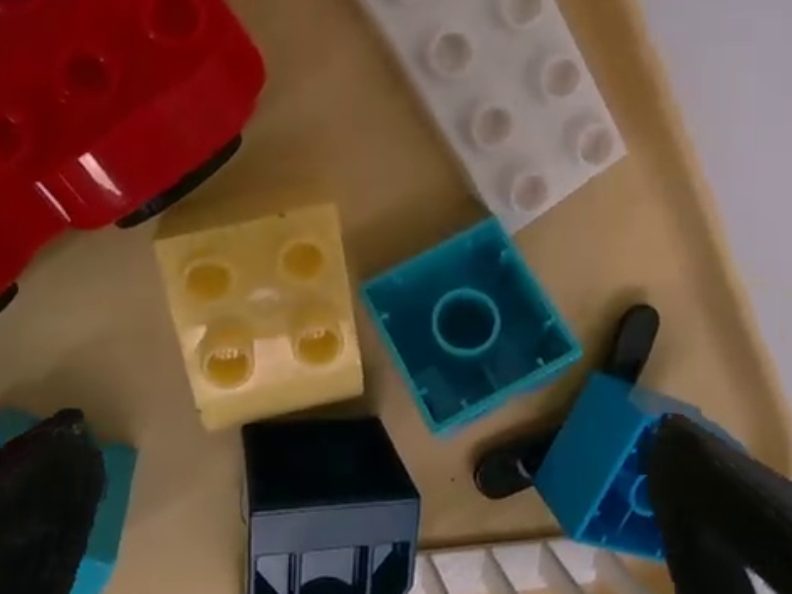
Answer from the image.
Operator: Is it false or true that the white block seen at 489,57 lies on the side of the black block seen at 331,492 opposite the right?
Robot: False
Operator: Printed on a clear overhead transparency and flipped over, which side of the pale yellow block seen at 282,364 would the teal block seen at 474,323 show up on, left or right?
Robot: Left
Operator: Counting sideways only, which of the blue block seen at 614,460 or the black block seen at 331,492 sits farther from the left side of the frame?
Robot: The blue block
Operator: To push the blue block seen at 614,460 away from the white block seen at 489,57, which side of the blue block seen at 614,460 does my hand go on, right or left, from the camera's view?
Robot: Left
Operator: Ranking the objects by how close they appear to the image's bottom edge, closest first, does the white block seen at 489,57 rank above the teal block seen at 474,323?
Robot: No
